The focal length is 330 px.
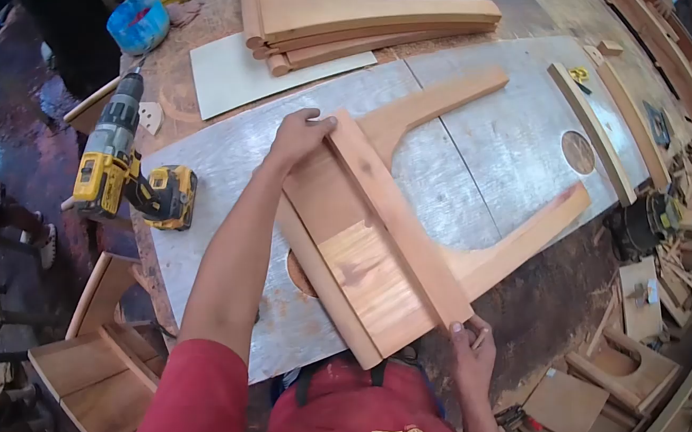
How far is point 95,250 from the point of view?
152.7 cm

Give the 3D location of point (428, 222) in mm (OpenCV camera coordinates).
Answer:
(146, 11, 564)

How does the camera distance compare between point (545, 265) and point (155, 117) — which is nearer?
point (155, 117)

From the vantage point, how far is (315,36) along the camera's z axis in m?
0.573

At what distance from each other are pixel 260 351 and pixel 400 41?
678 mm

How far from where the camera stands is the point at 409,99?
0.611 m

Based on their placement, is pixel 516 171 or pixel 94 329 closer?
pixel 516 171

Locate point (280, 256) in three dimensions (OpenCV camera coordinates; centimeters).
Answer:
(-10.8, 6.7, 53.3)

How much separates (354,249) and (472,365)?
0.252 m

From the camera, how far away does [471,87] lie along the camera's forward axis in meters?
0.617

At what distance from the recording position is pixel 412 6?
0.562 metres

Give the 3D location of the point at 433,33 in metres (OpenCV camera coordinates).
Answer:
(0.197, -0.417, 0.642)

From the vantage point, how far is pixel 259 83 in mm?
620

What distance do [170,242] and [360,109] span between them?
438 mm

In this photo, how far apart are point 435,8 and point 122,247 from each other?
1722mm

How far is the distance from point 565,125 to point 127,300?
1.897 metres

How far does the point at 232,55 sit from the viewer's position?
2.053ft

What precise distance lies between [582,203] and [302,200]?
0.566 m

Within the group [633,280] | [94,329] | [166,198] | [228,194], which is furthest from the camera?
[633,280]

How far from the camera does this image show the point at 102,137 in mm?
307

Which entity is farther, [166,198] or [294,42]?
[294,42]

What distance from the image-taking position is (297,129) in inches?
18.50

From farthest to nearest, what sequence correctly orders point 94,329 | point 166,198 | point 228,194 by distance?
1. point 94,329
2. point 228,194
3. point 166,198
